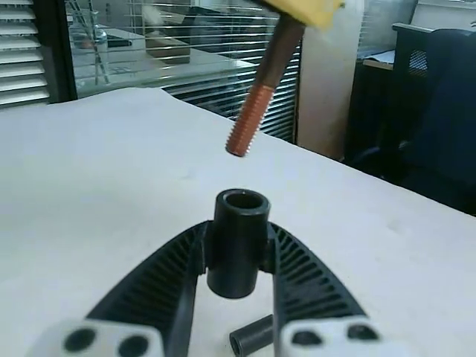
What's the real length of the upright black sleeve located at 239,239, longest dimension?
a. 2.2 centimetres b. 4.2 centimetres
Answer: b. 4.2 centimetres
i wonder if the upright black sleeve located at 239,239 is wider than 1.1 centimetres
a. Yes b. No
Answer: a. Yes
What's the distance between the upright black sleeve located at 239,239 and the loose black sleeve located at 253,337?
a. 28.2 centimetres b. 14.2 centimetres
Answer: b. 14.2 centimetres
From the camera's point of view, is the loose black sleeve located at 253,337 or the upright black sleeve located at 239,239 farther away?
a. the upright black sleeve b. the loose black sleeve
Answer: b. the loose black sleeve
